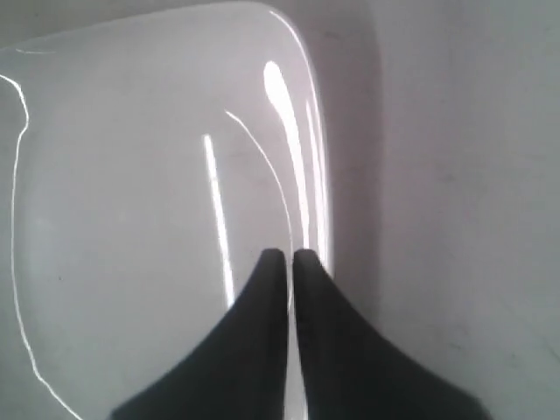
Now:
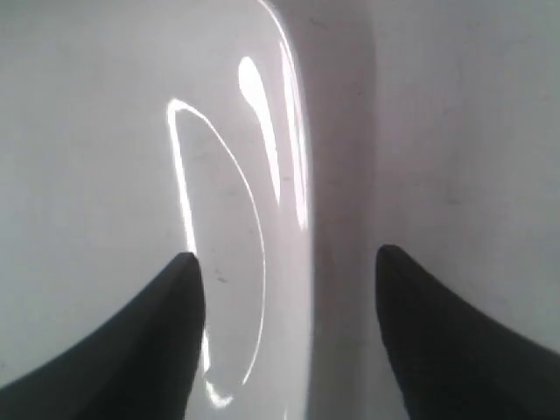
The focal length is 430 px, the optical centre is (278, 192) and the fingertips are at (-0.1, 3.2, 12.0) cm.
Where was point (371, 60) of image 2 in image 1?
[376, 62]
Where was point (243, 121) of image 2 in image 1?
[270, 120]
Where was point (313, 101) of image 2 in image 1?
[330, 102]
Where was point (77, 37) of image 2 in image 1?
[134, 62]
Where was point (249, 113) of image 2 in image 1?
[274, 113]
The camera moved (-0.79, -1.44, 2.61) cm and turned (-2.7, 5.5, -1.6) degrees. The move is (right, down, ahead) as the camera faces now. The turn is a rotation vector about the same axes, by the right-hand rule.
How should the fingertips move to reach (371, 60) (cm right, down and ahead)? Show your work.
Same point in image 1: (376, 62)
Lens distortion: small
Without the rotation = (376, 62) rotated by (2.7, -5.5, 1.6) degrees = (338, 44)
Parallax in x = 338 - 371 = -33 px
Pixels from centre = 338 - 278 = 60 px
Depth = (focal length · move right - pixels from centre · move ahead) / parallax = (430 · (-0.79) - 60 · 2.61) / (-33) = (-339.7 - 156.6) / (-33) = -496.3 / (-33) = 15.0 cm
Right of the camera = (x - centre x) · depth / focal length = (371 - 278) · 15.0 / 430 = 3.2 cm
Down from the camera = (y - centre y) · depth / focal length = (60 - 192) · 15.0 / 430 = -4.6 cm
Offset = (right, down, depth) - fingertips = (3.2, -4.6, 15.0) - (-0.1, 3.2, 12.0) = (3.3, -7.8, 3.0) cm
Between the fingers? no
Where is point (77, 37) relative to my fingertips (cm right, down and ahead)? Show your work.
Same point in image 1: (134, 62)
Lens distortion: small, but the parallax is too slight for a reliable depth
Estimated depth ≈ 20.8 cm
Right of the camera ≈ -9.6 cm
Down from the camera ≈ -7.4 cm
Offset = (right, down, depth) - fingertips = (-9.6, -7.4, 20.8) - (-0.1, 3.2, 12.0) = (-9.5, -10.6, 8.8) cm
Between the fingers? no
